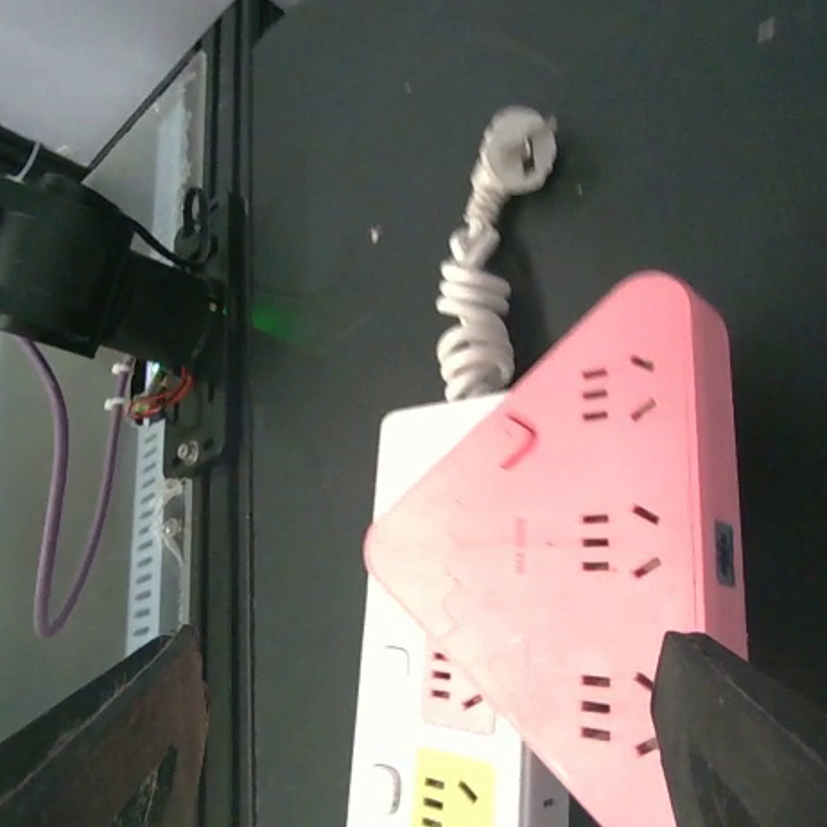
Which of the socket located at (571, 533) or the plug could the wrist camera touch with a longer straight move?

the plug

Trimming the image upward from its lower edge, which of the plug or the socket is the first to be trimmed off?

the socket

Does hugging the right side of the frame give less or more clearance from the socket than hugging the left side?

less

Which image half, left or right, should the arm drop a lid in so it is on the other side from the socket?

left

